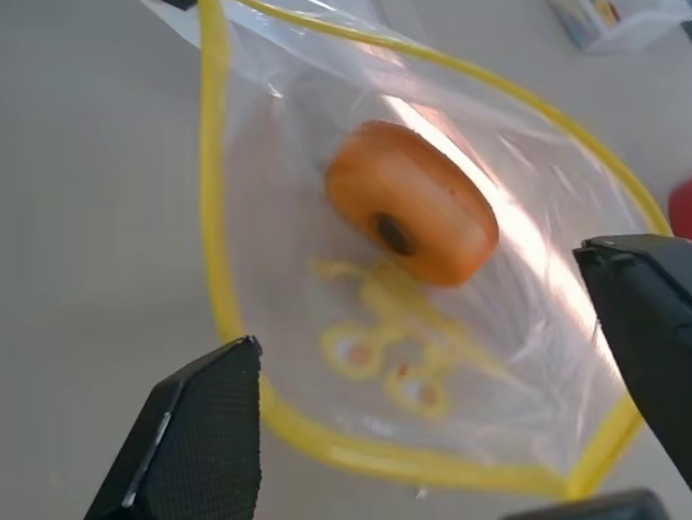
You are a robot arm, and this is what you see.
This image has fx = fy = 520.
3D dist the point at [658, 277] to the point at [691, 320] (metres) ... 0.010
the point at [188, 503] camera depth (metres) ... 0.070
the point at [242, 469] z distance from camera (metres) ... 0.088
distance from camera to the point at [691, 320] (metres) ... 0.062
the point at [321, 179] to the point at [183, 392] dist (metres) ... 0.148
